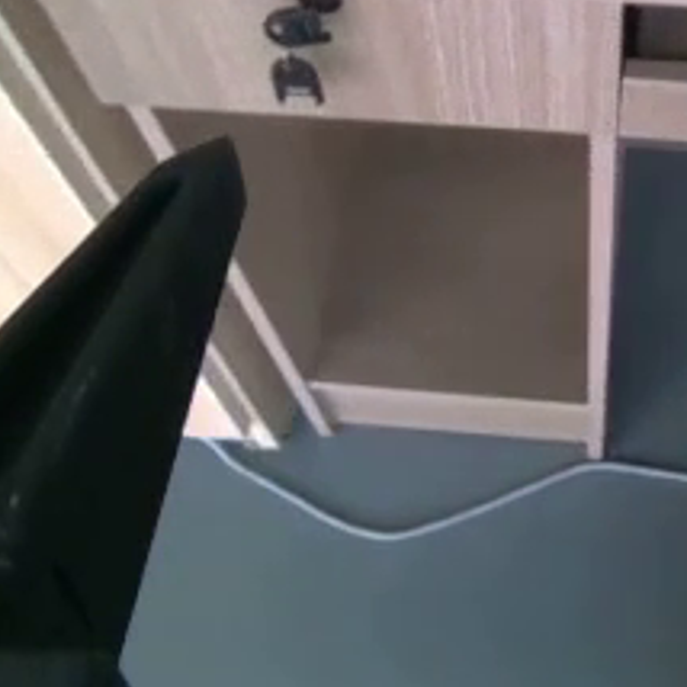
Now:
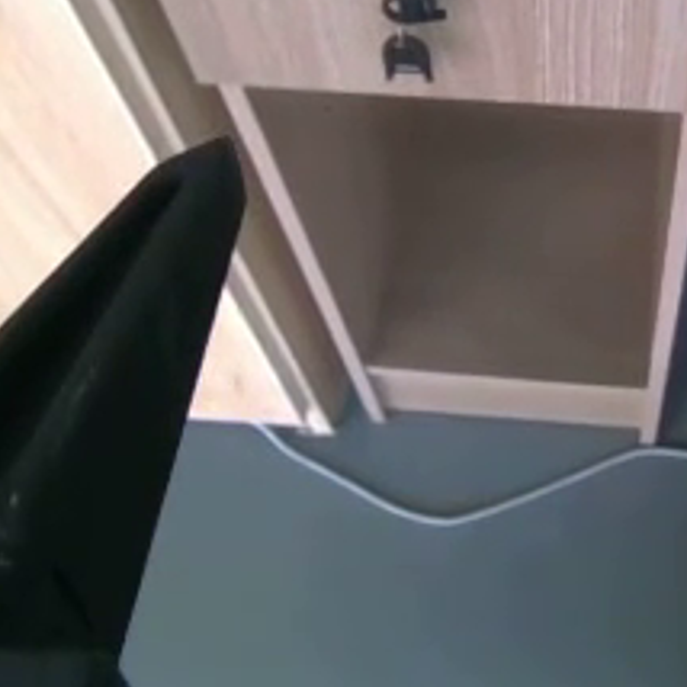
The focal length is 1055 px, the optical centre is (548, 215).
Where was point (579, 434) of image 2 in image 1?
[526, 449]
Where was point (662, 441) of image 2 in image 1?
[609, 456]
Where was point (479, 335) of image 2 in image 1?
[421, 350]
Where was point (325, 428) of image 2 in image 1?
[271, 443]
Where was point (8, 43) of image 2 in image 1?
out of view
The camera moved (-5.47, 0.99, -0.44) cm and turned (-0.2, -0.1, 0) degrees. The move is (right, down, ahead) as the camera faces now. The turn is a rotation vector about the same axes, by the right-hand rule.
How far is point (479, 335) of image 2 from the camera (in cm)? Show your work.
In image 1: (421, 350)
Lens distortion: small
Without the rotation = (421, 350) rotated by (0.2, 0.1, 0) degrees = (423, 346)
Disparity in x = 423 − 479 = -56 px
Pixels from centre = 423 − 548 = -125 px
Depth = (focal length × move right − pixels from centre × move ahead) ÷ disparity = (1055 × (-5.47) − (-125) × (-0.44)) ÷ (-56) = (-5770.85 − 55) ÷ (-56) = -5825.85 ÷ (-56) = 104.0 cm
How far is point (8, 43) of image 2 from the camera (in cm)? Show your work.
In image 1: out of view, so can't triangulate
Depth ≈ 57.3 cm
